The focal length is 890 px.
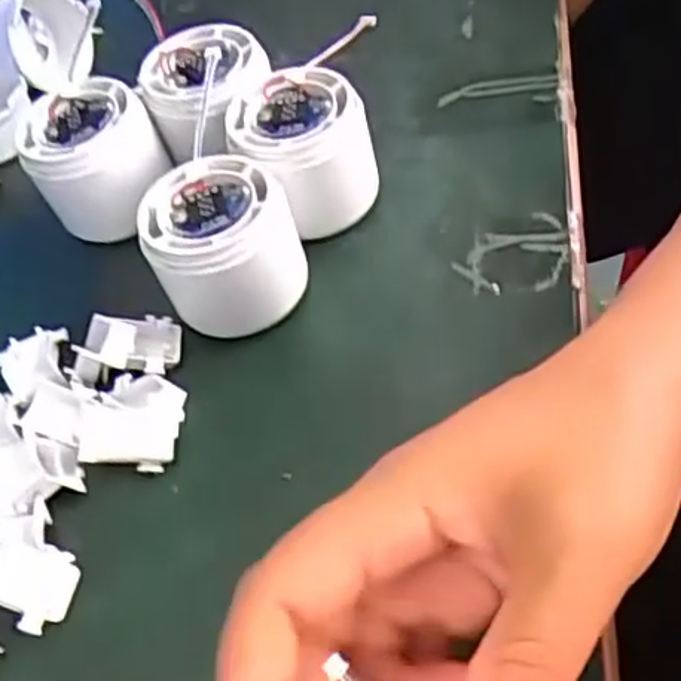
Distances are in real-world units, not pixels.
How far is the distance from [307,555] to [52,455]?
0.17 m

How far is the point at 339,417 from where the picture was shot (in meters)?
0.36

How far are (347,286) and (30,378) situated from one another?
0.14 metres

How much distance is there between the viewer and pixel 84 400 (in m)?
0.35

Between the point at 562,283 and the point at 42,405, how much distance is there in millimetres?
209

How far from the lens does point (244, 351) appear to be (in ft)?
1.22

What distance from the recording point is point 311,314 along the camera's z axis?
0.37m

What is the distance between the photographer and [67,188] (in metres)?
0.40

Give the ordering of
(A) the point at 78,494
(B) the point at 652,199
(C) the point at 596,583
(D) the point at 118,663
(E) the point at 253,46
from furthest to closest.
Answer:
(B) the point at 652,199 > (E) the point at 253,46 > (A) the point at 78,494 > (D) the point at 118,663 > (C) the point at 596,583

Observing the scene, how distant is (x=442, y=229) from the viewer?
38.9 centimetres

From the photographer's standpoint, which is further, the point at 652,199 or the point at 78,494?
the point at 652,199

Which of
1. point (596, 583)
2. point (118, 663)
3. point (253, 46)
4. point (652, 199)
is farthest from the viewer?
point (652, 199)

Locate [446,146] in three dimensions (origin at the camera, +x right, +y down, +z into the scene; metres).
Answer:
(0.050, -0.090, 0.423)

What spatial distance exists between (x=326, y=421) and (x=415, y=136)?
0.15m

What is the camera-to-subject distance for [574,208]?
1.242 feet

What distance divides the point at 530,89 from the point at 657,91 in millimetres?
483

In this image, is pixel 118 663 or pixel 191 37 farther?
pixel 191 37

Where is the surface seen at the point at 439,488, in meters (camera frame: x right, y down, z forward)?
(0.023, 0.035, 0.205)

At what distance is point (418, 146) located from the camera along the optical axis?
1.380 feet

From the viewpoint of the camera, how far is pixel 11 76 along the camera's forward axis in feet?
1.61

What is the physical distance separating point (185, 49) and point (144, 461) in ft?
0.64

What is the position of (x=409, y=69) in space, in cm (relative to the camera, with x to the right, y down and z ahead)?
(3.5, -13.6, 45.9)

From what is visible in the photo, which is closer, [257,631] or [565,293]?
[257,631]
